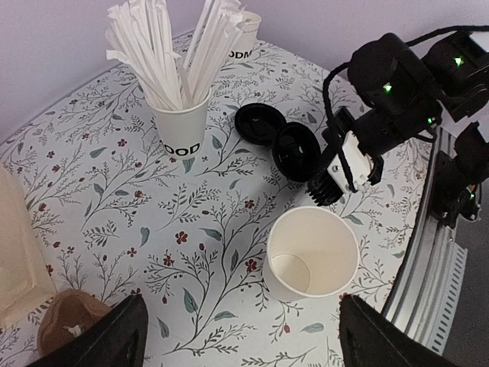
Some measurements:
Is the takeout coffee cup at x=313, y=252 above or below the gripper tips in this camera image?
above
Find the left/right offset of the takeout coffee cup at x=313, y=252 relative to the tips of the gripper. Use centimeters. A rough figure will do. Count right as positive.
8
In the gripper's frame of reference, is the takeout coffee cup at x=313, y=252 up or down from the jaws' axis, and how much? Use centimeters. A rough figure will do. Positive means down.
12
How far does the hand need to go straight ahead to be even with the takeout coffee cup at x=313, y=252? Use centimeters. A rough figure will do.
17
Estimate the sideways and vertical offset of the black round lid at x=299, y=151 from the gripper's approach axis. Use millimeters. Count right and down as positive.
(86, 42)
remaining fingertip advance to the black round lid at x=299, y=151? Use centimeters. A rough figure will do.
31
